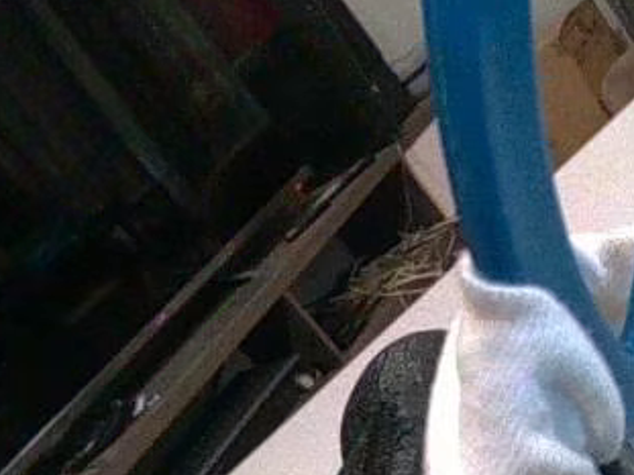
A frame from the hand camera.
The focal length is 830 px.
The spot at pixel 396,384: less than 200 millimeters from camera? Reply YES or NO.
YES.
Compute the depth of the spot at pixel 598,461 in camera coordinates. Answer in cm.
6
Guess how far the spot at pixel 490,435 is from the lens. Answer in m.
0.06
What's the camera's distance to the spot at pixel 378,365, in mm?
81
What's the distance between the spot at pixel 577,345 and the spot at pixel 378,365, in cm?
3
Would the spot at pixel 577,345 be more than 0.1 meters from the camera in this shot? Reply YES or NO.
NO.
